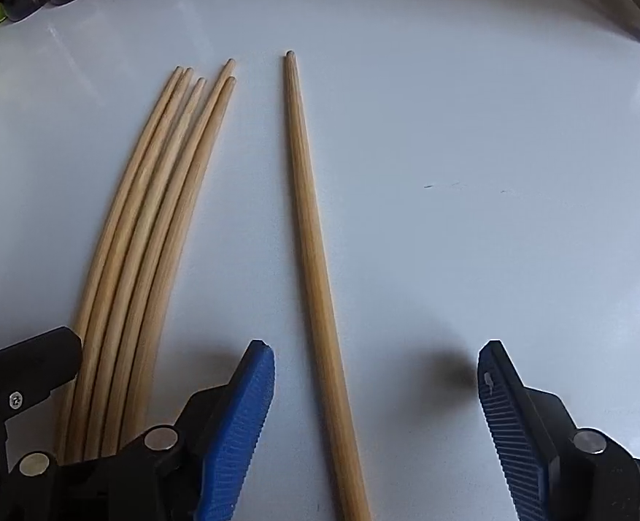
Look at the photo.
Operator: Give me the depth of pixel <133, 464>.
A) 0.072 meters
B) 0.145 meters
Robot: A
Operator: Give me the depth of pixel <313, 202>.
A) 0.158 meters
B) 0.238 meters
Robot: A
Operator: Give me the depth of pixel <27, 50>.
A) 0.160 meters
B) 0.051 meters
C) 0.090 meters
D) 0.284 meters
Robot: D
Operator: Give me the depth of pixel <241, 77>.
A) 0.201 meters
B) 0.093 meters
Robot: A
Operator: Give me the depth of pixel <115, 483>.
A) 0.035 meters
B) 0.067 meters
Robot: B
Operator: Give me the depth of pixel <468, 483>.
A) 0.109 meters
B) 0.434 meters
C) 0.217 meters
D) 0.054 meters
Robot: A
